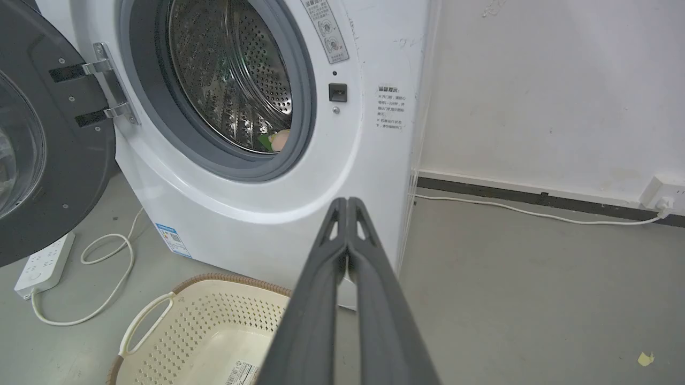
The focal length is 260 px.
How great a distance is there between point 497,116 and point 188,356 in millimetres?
959

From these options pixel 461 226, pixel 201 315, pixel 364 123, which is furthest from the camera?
pixel 461 226

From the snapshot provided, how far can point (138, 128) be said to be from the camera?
0.49 metres

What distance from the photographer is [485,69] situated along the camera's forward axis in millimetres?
686

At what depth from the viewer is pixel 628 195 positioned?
0.73m

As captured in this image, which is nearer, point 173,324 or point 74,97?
point 74,97

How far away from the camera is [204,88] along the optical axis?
21.99 inches

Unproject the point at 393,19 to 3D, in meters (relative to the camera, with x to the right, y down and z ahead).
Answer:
(0.050, -0.160, 0.244)

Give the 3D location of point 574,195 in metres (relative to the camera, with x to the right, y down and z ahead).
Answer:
(0.713, 0.022, 0.773)

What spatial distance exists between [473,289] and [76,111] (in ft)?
2.84

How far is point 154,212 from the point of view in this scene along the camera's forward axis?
622 mm

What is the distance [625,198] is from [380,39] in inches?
37.72

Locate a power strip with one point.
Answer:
(43,264)

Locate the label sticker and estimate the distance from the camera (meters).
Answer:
(240, 371), 0.498 meters

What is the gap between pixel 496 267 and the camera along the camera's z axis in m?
0.67

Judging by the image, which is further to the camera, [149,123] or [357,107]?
[149,123]

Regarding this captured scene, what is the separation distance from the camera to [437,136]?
2.714ft

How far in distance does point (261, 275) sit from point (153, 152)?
0.35 metres

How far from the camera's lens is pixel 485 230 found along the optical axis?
77.0 cm
